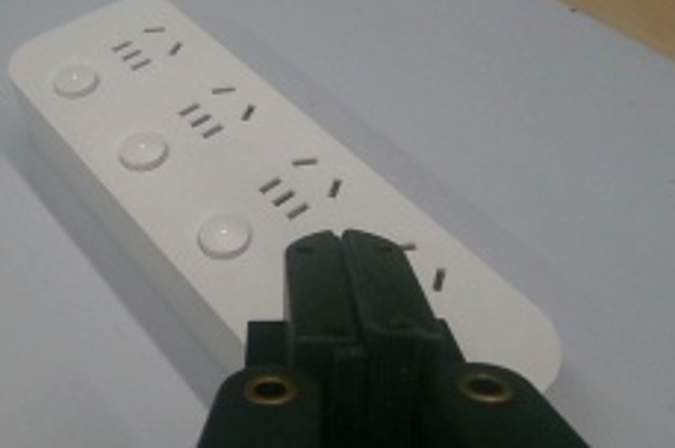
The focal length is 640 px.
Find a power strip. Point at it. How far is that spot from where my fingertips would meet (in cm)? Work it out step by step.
Where the fingertips would meet: pixel (321, 281), depth ≈ 11.2 cm
Power strip: pixel (207, 172), depth ≈ 19.4 cm
Ahead = object depth − fingertip depth = 19.4 − 11.2 = 8.2 cm
Right of the fingertips ≈ -2.8 cm
Down from the fingertips ≈ -2.8 cm
Distance = √(ahead² + right² + down²) = √(8.2² + (-2.8)² + (-2.8)²) = 9.1 cm
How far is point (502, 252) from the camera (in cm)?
21.7
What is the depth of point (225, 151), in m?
0.199
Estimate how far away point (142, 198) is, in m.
0.189
